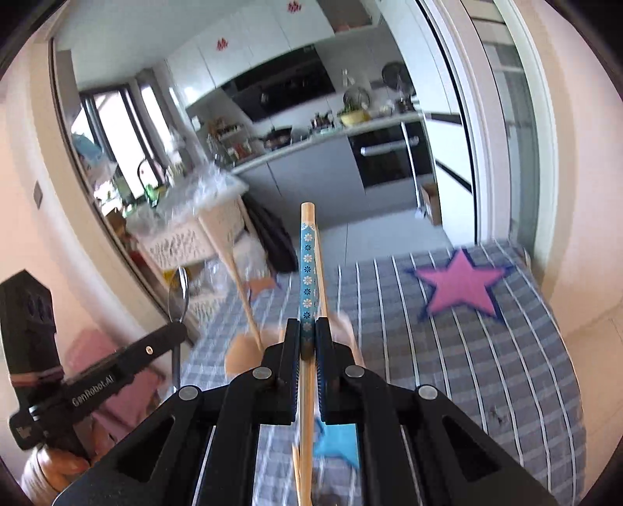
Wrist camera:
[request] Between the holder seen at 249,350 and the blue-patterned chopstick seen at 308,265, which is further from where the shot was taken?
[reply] holder
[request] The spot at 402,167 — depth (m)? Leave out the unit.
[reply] 1.648
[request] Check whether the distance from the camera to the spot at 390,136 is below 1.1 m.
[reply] No.
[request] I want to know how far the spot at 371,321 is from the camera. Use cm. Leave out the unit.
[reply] 41.1
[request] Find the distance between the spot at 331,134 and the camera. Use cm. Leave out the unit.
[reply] 161.4
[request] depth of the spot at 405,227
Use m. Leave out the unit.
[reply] 1.663
